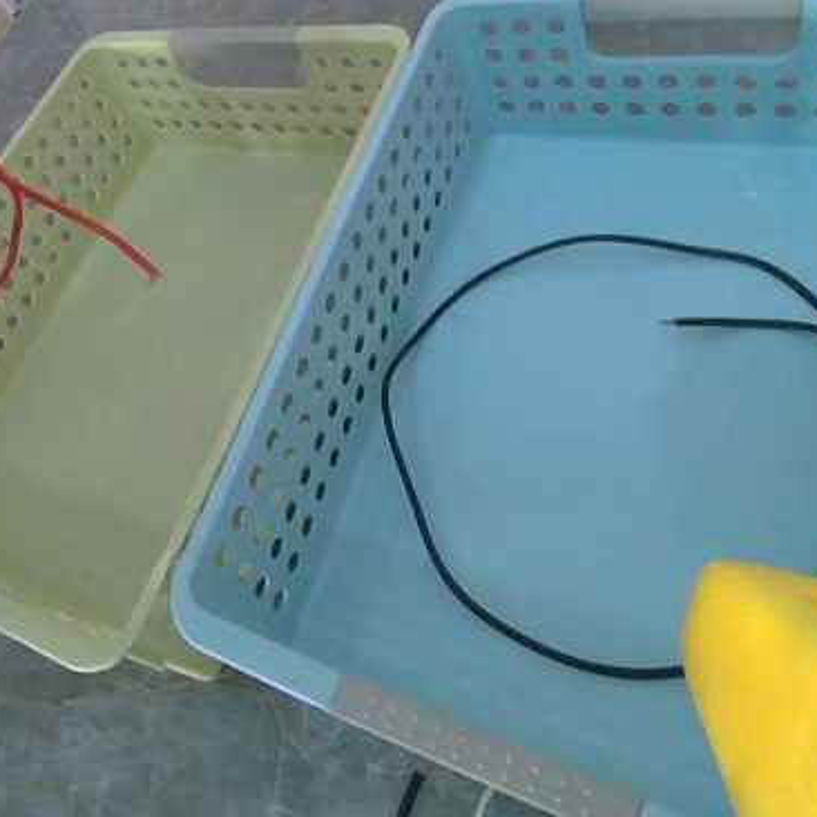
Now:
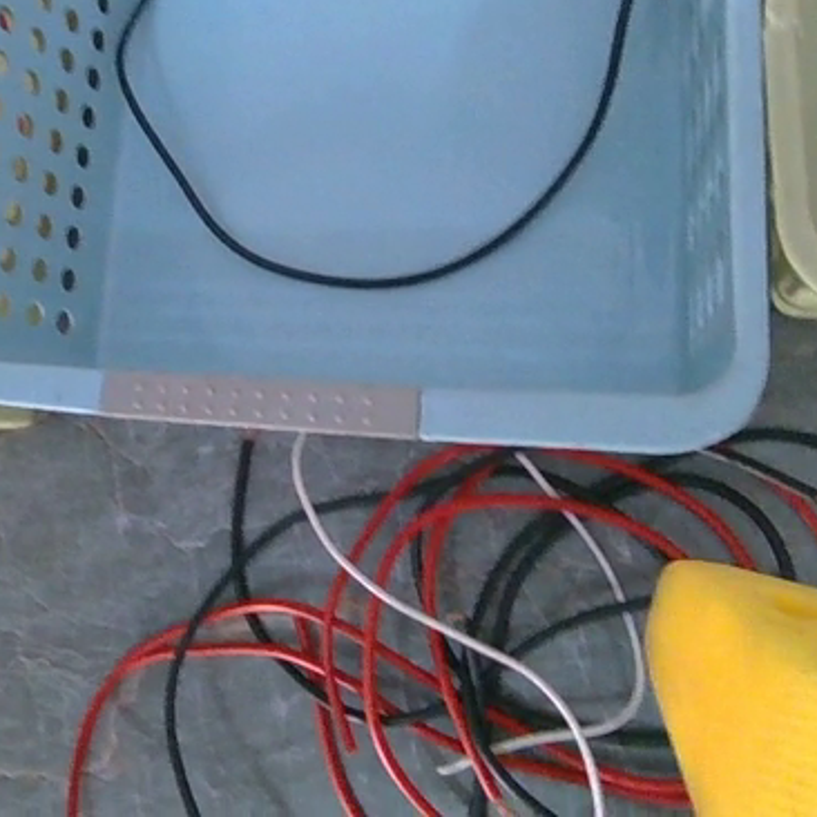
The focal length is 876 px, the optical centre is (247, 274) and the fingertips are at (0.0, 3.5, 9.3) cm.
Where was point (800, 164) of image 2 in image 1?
out of view
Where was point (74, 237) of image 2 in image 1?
[308, 526]
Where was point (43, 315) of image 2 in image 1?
[266, 589]
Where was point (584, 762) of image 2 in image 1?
out of view
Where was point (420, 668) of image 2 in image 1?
out of view
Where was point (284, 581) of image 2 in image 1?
out of view
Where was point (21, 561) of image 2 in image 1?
[163, 813]
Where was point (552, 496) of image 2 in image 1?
out of view
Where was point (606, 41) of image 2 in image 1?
out of view
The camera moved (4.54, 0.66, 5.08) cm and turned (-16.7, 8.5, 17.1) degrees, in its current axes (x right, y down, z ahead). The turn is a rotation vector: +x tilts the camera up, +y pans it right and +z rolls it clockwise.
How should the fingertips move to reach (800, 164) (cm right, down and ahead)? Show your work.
Same point in image 1: out of view, so can't triangulate
Depth ≈ 16.6 cm
Right of the camera = (x - centre x) · depth / focal length = (800 - 247) · 16.6 / 876 = 10.5 cm
Down from the camera = (y - centre y) · depth / focal length = (164 - 274) · 16.6 / 876 = -2.1 cm
From the fingertips = (right, down, depth) - fingertips = (10.5, -2.1, 16.6) - (0.0, 3.5, 9.3) = (10.5, -5.6, 7.3) cm
Between the fingers? no
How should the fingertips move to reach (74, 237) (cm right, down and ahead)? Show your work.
Same point in image 1: (308, 526)
Lens distortion: small
Without the rotation = (308, 526) rotated by (16.7, -8.5, -17.1) degrees = (210, 258)
Shift in x = 210 - 74 = 136 px
Pixels from centre = 210 - 247 = -37 px
Depth = (focal length · move right - pixels from centre · move ahead) / shift = (876 · 4.54 - (-37) · 5.08) / 136 = (3977.04 - (-187.96)) / 136 = 4165 / 136 = 30.6 cm
Right of the camera = (x - centre x) · depth / focal length = (74 - 247) · 30.6 / 876 = -6.0 cm
Down from the camera = (y - centre y) · depth / focal length = (237 - 274) · 30.6 / 876 = -1.3 cm
From the fingertips = (right, down, depth) - fingertips = (-6.0, -1.3, 30.6) - (0.0, 3.5, 9.3) = (-6.0, -4.8, 21.3) cm
Between the fingers? no
